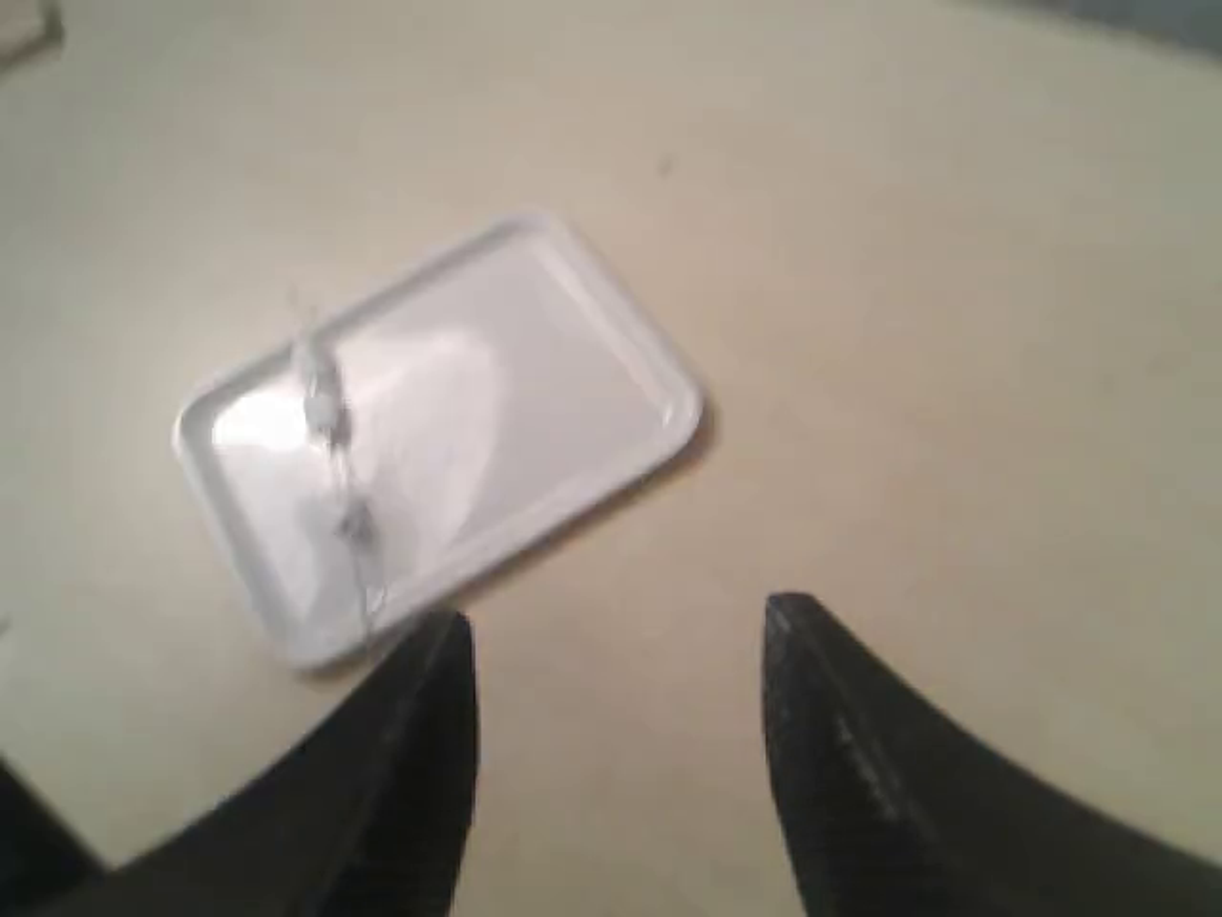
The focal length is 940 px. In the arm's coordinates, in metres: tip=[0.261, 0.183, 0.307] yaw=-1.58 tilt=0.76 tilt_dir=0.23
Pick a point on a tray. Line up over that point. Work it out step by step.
Tray: at (573, 381)
Going straight down, the gripper lands at: (752, 762)
Offset right in the picture ≈ -0.087 m
Offset up in the picture ≈ 0.192 m
Picture right, in the arm's axes = (cos(yaw), sin(yaw)) = (cos(-1.58), sin(-1.58)) = (-0.009, -1.000)
Picture up, in the arm's axes = (-sin(yaw), cos(yaw)) = (1.000, -0.009)
Move = offset right × picture right + offset up × picture up = -0.087 × (-0.009, -1.000) + 0.192 × (1.000, -0.009) = (0.193, 0.085) m
Goal = tip + move = (0.261, 0.183) + (0.193, 0.085) = (0.454, 0.268) m
Distance to move = √(0.193² + 0.085²) = 0.211 m
Lined up already (within 0.02 m)? 0.211 ≥ 0.02, so no
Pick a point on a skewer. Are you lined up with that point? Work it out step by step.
Skewer: at (365, 583)
Going straight down, the gripper lands at: (752, 762)
Offset right in the picture ≈ -0.192 m
Offset up in the picture ≈ 0.084 m
Picture right, in the arm's axes = (cos(yaw), sin(yaw)) = (cos(-1.58), sin(-1.58)) = (-0.009, -1.000)
Picture up, in the arm's axes = (-sin(yaw), cos(yaw)) = (1.000, -0.009)
Move = offset right × picture right + offset up × picture up = -0.192 × (-0.009, -1.000) + 0.084 × (1.000, -0.009) = (0.086, 0.191) m
Goal = tip + move = (0.261, 0.183) + (0.086, 0.191) = (0.347, 0.374) m
Distance to move = √(0.086² + 0.191²) = 0.209 m
Lined up (within 0.02 m)? 0.209 ≥ 0.02, so no
